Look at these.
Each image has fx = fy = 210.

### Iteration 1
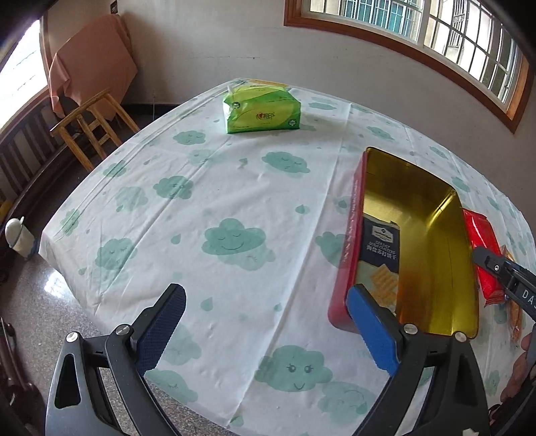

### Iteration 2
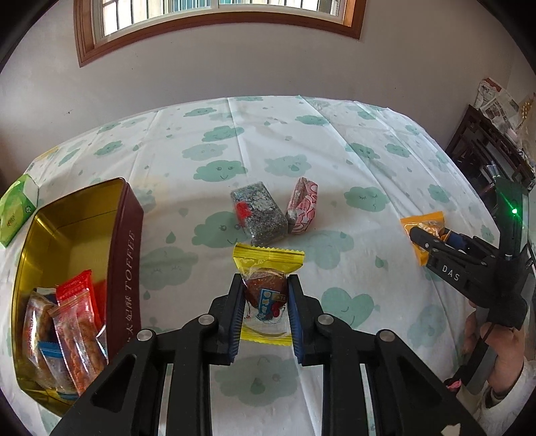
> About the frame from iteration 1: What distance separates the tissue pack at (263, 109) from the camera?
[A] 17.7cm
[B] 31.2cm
[B] 31.2cm
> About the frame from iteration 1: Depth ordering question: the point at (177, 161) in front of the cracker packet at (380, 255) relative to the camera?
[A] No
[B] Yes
[A] No
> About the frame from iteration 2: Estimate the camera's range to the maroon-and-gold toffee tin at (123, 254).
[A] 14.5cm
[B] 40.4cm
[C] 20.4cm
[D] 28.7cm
[A] 14.5cm
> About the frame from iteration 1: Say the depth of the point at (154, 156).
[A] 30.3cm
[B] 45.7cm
[A] 30.3cm
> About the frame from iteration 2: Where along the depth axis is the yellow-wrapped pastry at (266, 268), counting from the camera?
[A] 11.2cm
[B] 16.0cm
[A] 11.2cm
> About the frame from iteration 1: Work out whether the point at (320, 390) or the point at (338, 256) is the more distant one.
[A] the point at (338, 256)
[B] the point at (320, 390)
[A] the point at (338, 256)
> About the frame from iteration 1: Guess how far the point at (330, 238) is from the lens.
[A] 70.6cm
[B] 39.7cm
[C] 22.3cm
[C] 22.3cm
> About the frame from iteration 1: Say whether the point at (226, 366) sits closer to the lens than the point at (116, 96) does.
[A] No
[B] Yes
[B] Yes
